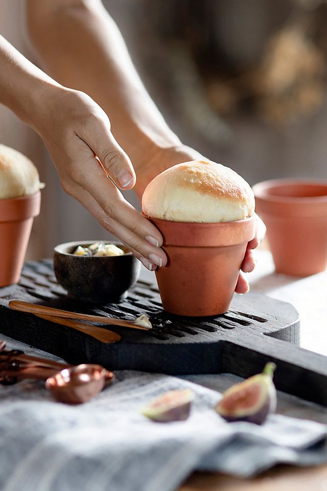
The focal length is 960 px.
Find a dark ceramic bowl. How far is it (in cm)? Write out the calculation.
Location: (95, 273)
Opposite edges: (53, 266), (137, 279)
Span in pixels = √((137 - 53)² + (279 - 266)²) = 85 px
Real span ≈ 7.6 cm
Distance = focal length · real span / span in pixels = 960 · 7.6 / 85 = 85.8 cm
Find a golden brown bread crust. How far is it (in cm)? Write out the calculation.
Location: (198, 194)
Opposite edges: (144, 194), (253, 195)
Span in pixels = √((253 - 144)² + (195 - 194)²) = 109 px
Real span ≈ 9.0 cm
Distance = focal length · real span / span in pixels = 960 · 9.0 / 109 = 79.3 cm
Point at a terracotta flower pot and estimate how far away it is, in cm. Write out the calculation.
Location: (201, 265)
Opposite edges: (174, 313), (224, 223)
Span in pixels = √((224 - 174)² + (313 - 223)²) = 103 px
Real span ≈ 8.6 cm
Distance = focal length · real span / span in pixels = 960 · 8.6 / 103 = 80.2 cm
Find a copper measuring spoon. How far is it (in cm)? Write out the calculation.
Location: (78, 383)
Opposite edges: (48, 390), (113, 374)
Span in pixels = √((113 - 48)² + (390 - 374)²) = 67 px
Real span ≈ 4.8 cm
Distance = focal length · real span / span in pixels = 960 · 4.8 / 67 = 68.8 cm
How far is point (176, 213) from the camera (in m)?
0.79
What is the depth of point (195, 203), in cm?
77.9
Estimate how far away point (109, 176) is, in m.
0.83
